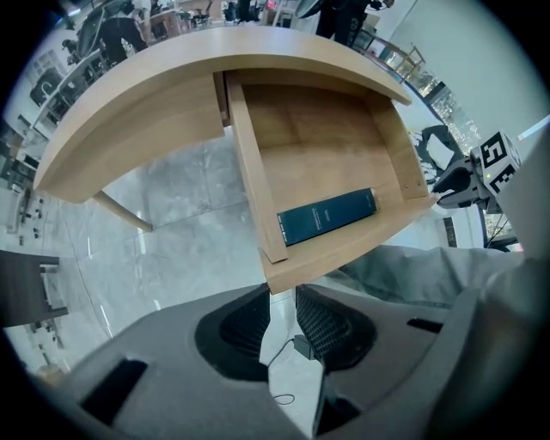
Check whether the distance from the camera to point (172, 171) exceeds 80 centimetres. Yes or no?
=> No
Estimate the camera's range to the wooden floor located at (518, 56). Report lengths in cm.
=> I don't see a wooden floor.
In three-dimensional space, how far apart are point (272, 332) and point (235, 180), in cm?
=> 62.3 centimetres
